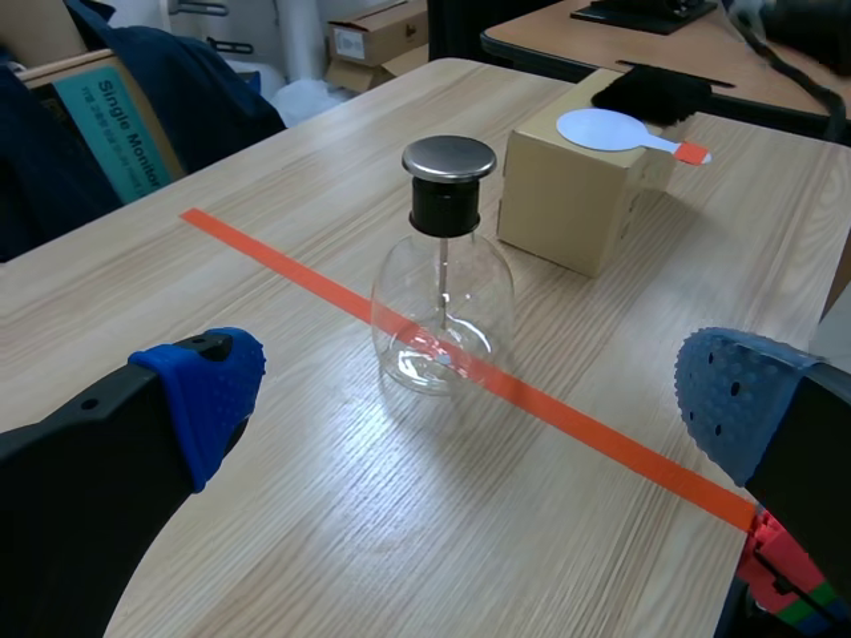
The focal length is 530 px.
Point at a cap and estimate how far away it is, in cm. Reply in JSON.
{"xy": [447, 165], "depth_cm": 26.1}
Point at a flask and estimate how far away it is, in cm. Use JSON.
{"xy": [444, 286], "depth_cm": 30.3}
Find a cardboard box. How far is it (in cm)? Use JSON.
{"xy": [374, 36], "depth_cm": 214.0}
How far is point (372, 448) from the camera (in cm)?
32.3
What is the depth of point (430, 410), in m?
0.343
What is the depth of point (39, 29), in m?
0.507
